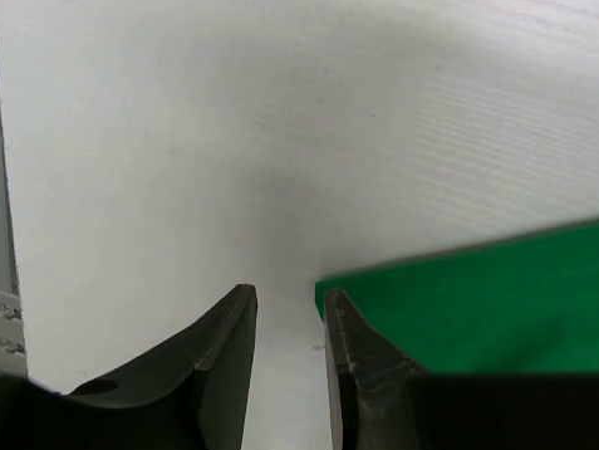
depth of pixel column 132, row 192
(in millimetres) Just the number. 207
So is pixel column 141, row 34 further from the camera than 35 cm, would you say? No
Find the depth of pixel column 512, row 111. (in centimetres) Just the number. 15.9
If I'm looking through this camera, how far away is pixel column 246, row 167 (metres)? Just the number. 0.190
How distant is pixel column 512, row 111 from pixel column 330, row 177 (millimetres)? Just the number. 66
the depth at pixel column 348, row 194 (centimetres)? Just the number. 18.6
